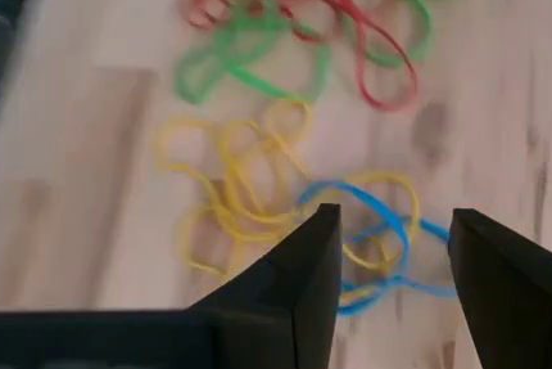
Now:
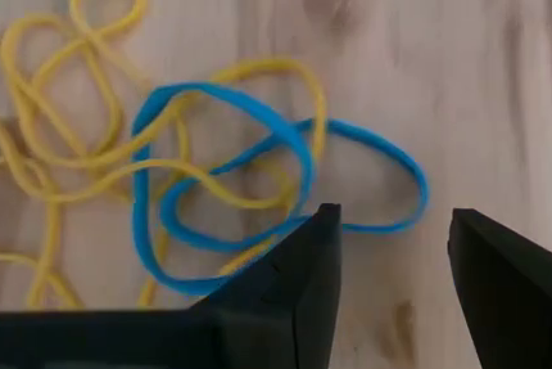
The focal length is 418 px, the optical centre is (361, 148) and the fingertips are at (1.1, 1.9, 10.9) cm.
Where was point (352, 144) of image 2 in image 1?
[435, 238]
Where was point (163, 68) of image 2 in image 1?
[319, 168]
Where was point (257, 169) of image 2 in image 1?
[373, 243]
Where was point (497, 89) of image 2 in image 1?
[527, 218]
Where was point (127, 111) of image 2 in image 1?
[293, 191]
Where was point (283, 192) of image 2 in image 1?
[386, 260]
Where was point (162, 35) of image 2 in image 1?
[320, 145]
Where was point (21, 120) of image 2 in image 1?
[225, 183]
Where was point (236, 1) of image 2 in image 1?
[370, 131]
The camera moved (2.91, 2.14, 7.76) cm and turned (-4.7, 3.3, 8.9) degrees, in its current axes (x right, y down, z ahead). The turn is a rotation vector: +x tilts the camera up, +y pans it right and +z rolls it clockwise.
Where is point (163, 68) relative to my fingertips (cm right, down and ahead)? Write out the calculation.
Match in image 1: (319, 168)
Lens distortion: small
Without the rotation = (319, 168) rotated by (4.7, -3.3, -8.9) degrees = (296, 142)
Parallax in x = 296 − 163 = 133 px
Pixels from centre = 296 − 361 = -65 px
Depth = (focal length × move right − pixels from centre × move ahead) / parallax = (418 × 2.91 − (-65) × 7.76) / 133 = (1216.38 − (-504.4)) / 133 = 1720.78 / 133 = 12.9 cm
Right of the camera = (x − centre x) × depth / focal length = (163 − 361) × 12.9 / 418 = -6.1 cm
Down from the camera = (y − centre y) × depth / focal length = (68 − 148) × 12.9 / 418 = -2.5 cm
Offset = (right, down, depth) − fingertips = (-6.1, -2.5, 12.9) − (1.1, 1.9, 10.9) = (-7.2, -4.4, 2.0) cm
Is that point where the fingertips would close? no
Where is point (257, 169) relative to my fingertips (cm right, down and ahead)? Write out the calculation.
Match in image 1: (373, 243)
Lens distortion: small
Without the rotation = (373, 243) rotated by (4.7, -3.3, -8.9) degrees = (361, 206)
Parallax in x = 361 − 257 = 104 px
Pixels from centre = 361 − 361 = 0 px
Depth = (focal length × move right − pixels from centre × move ahead) / parallax = (418 × 2.91 − 0 × 7.76) / 104 = (1216.38 − 0) / 104 = 1216.38 / 104 = 11.7 cm
Right of the camera = (x − centre x) × depth / focal length = (257 − 361) × 11.7 / 418 = -2.9 cm
Down from the camera = (y − centre y) × depth / focal length = (169 − 148) × 11.7 / 418 = 0.6 cm
Offset = (right, down, depth) − fingertips = (-2.9, 0.6, 11.7) − (1.1, 1.9, 10.9) = (-4.0, -1.3, 0.8) cm
Is that point where the fingertips would close? maybe
